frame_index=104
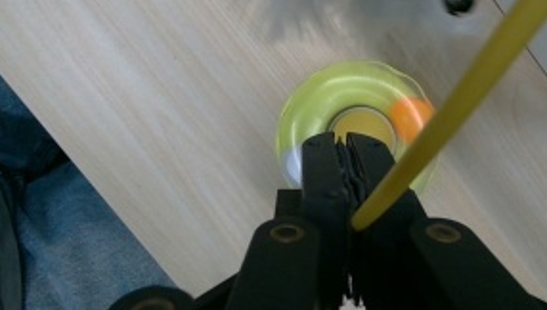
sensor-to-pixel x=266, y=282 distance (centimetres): 6.2
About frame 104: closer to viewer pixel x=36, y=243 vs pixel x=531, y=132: pixel x=531, y=132
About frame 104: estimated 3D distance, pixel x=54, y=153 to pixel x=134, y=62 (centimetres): 20.9
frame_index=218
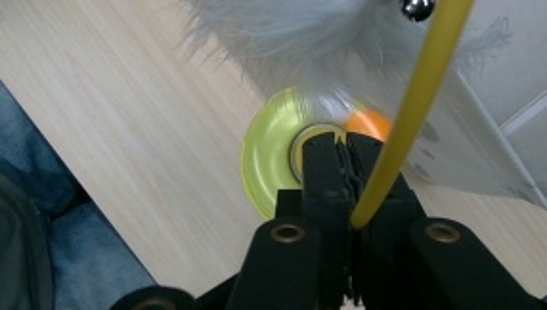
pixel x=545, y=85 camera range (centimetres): 40.2
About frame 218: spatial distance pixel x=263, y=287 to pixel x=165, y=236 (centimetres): 38.2
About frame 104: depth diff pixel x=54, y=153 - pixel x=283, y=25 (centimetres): 16.6
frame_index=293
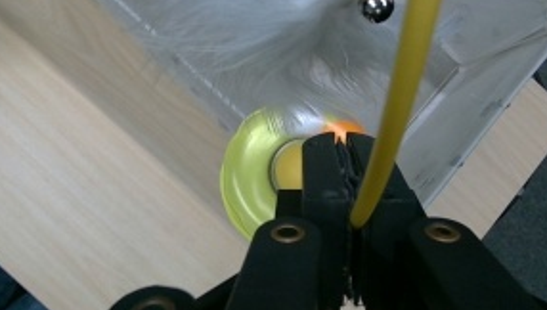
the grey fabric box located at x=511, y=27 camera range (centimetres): 40.1
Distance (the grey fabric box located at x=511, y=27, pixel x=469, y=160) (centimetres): 17.3
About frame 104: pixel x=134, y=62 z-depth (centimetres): 26.9
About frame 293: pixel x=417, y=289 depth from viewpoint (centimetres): 7.1
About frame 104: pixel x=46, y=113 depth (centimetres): 27.9
